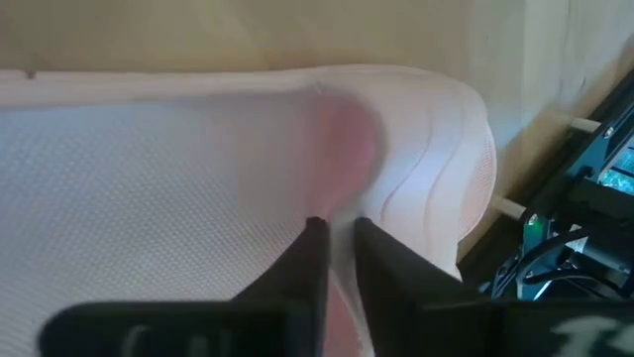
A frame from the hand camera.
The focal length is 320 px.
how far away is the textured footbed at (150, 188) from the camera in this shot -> ~108 mm
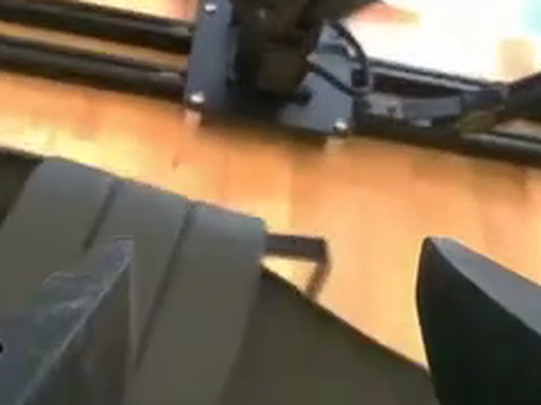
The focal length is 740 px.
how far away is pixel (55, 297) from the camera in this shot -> ~81 mm
